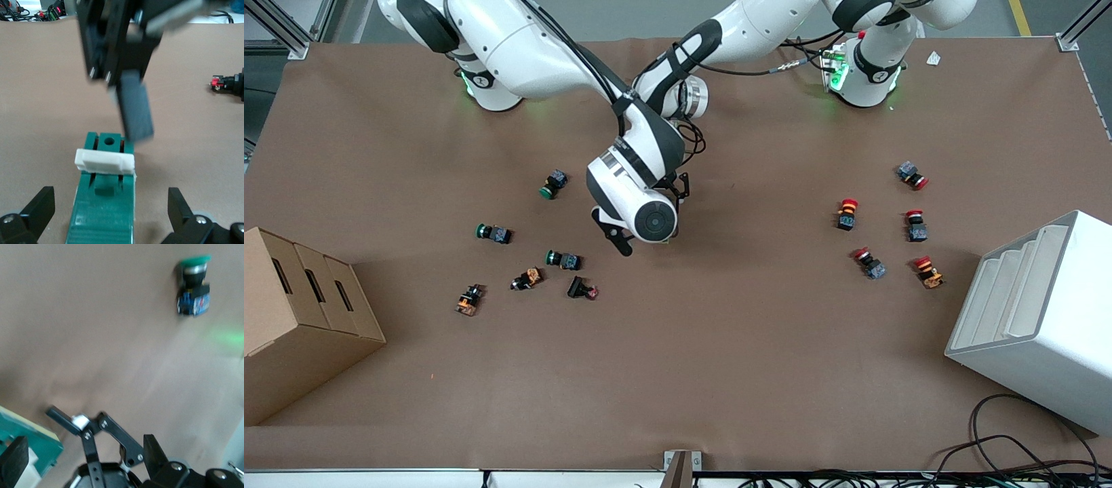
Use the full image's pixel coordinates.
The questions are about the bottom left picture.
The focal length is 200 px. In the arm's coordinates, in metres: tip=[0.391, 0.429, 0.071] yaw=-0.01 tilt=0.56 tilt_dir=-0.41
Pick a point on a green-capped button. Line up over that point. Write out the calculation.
Green-capped button: at (194, 287)
Spot straight below the gripper: (67, 415)
Offset right in the image ≈ 0.202 m
Offset up in the image ≈ 0.125 m
Image right, in the arm's axes = (cos(yaw), sin(yaw)) = (cos(-0.01), sin(-0.01)) = (1.000, -0.010)
Image up, in the arm's axes = (-sin(yaw), cos(yaw)) = (0.010, 1.000)
Move = offset right × image right + offset up × image up = 0.202 × (1.000, -0.010) + 0.125 × (0.010, 1.000) = (0.203, 0.123) m
Goal = tip + move = (0.391, 0.429) + (0.203, 0.123) = (0.594, 0.552) m
Distance to move = √(0.203² + 0.123²) = 0.237 m
Lined up to begin with (within 0.02 m)? 0.237 ≥ 0.02, so no
